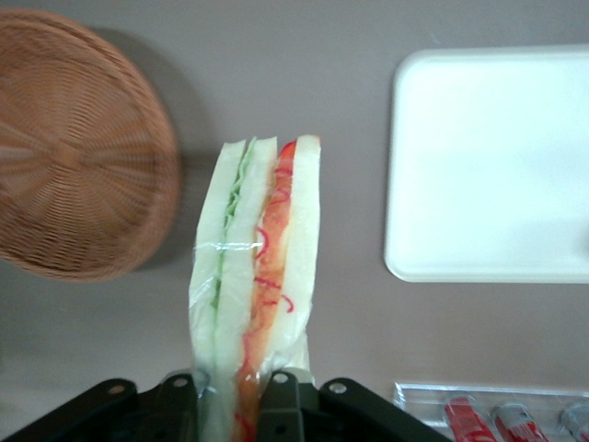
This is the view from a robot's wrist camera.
Between the spot at x=315, y=191 and the spot at x=285, y=180, what's the distance in cm?
1.4 centimetres
Which has more distance from the camera: the spot at x=285, y=180 or the spot at x=566, y=357?
(A) the spot at x=285, y=180
(B) the spot at x=566, y=357
(B) the spot at x=566, y=357
Is it the spot at x=356, y=251 or the spot at x=315, y=191 that's farther from the camera?
(A) the spot at x=356, y=251
(B) the spot at x=315, y=191
(A) the spot at x=356, y=251
Which is nearer in depth, the spot at x=402, y=317 or the spot at x=234, y=386?
(A) the spot at x=234, y=386
(B) the spot at x=402, y=317
(A) the spot at x=234, y=386
